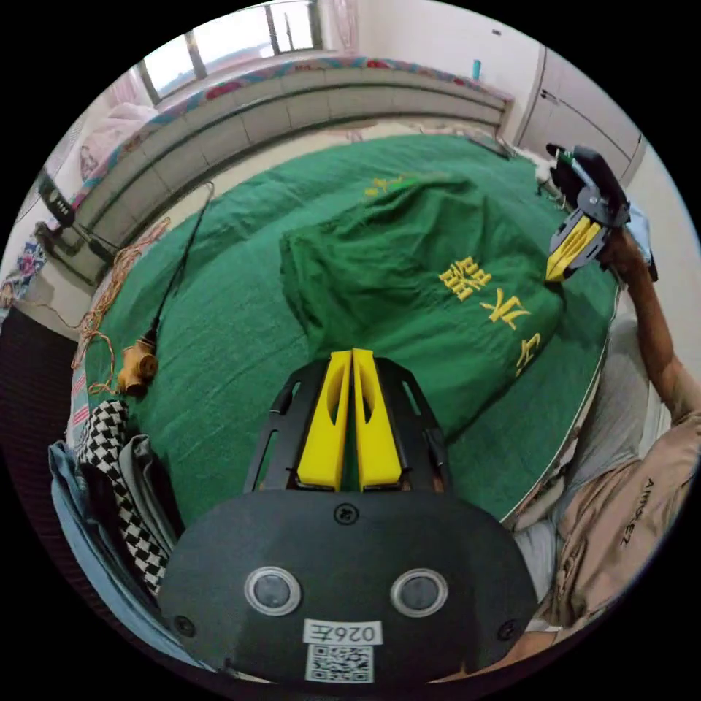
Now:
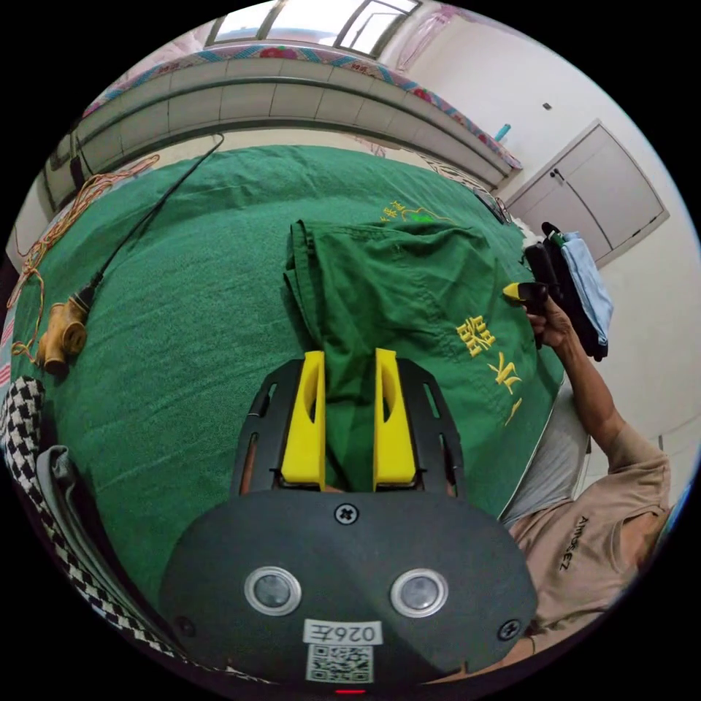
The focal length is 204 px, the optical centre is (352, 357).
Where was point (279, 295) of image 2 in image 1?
[282, 295]
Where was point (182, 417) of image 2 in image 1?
[229, 396]
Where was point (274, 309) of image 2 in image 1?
[280, 307]
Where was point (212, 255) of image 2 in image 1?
[232, 282]
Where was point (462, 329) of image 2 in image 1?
[447, 276]
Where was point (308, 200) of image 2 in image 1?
[295, 211]
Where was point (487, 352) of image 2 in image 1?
[480, 292]
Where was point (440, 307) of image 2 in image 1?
[416, 261]
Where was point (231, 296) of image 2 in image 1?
[250, 307]
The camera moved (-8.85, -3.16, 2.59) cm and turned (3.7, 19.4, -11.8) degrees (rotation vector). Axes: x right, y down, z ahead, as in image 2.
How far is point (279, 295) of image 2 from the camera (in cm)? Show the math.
Same point in image 1: (282, 295)
Lens distortion: small
With the camera's turn undone = (282, 295) rotated by (-3.7, -19.4, 11.8) degrees = (211, 276)
Parallax in x = 211 − 279 = -68 px
Pixels from centre = 211 − 352 = -141 px
Depth = (focal length × move right − pixels from centre × move ahead) / parallax = (204 × (-8.85) − (-141) × 2.59) / (-68) = (-1805.4 − (-365.19)) / (-68) = -1440.21 / (-68) = 21.2 cm
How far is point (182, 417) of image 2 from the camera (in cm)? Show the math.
Same point in image 1: (229, 396)
Lens distortion: too large to triangulate
Estimated depth ≈ 14.5 cm
